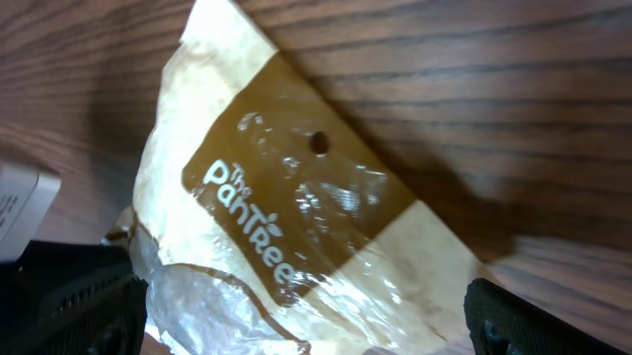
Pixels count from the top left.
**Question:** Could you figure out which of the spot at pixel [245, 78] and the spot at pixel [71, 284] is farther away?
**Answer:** The spot at pixel [71, 284]

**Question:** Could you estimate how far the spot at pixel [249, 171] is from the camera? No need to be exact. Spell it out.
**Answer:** Five inches

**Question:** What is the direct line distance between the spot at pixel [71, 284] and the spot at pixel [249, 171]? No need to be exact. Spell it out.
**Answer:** Five inches

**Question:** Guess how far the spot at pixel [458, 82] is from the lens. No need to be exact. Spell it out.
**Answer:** Four inches

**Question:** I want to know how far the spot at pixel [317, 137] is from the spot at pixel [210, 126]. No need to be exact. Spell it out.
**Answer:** Two inches

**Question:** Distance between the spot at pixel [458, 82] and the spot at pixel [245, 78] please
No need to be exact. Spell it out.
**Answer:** Three inches

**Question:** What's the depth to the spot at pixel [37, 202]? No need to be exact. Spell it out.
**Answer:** Five inches

